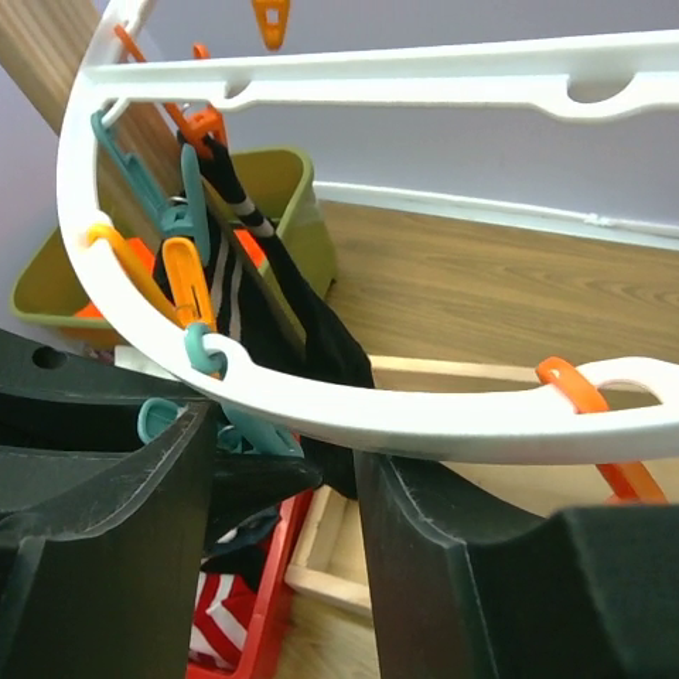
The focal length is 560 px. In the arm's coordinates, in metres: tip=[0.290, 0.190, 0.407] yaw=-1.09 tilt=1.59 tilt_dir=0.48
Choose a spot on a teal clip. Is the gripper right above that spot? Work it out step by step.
Teal clip: at (270, 439)
Where the gripper would land: (282, 415)
Offset right in the picture ≈ -0.011 m
Offset up in the picture ≈ 0.003 m
Picture right, in the arm's axes = (cos(yaw), sin(yaw)) = (cos(-1.09), sin(-1.09)) = (0.462, -0.887)
Picture up, in the arm's axes = (-sin(yaw), cos(yaw)) = (0.887, 0.462)
Move = offset right × picture right + offset up × picture up = -0.011 × (0.462, -0.887) + 0.003 × (0.887, 0.462) = (-0.002, 0.011) m
New position = tip + move = (0.290, 0.190) + (-0.002, 0.011) = (0.288, 0.201) m
Length of the move = √((-0.002)² + 0.011²) = 0.011 m
Lined up (within 0.02 m)? 0.011 < 0.02, so yes
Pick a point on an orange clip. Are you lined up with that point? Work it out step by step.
Orange clip: at (582, 392)
Where the gripper would land: (282, 415)
Offset right in the picture ≈ 0.066 m
Offset up in the picture ≈ -0.032 m (measured in the arm's xy plane; from this camera angle, the point appears above the landing spot)
Picture right, in the arm's axes = (cos(yaw), sin(yaw)) = (cos(-1.09), sin(-1.09)) = (0.462, -0.887)
Picture up, in the arm's axes = (-sin(yaw), cos(yaw)) = (0.887, 0.462)
Move = offset right × picture right + offset up × picture up = 0.066 × (0.462, -0.887) + (-0.032) × (0.887, 0.462) = (0.002, -0.073) m
New position = tip + move = (0.290, 0.190) + (0.002, -0.073) = (0.292, 0.117) m
Length of the move = √(0.002² + (-0.073)²) = 0.073 m
Lined up (within 0.02 m)? 0.073 ≥ 0.02, so no
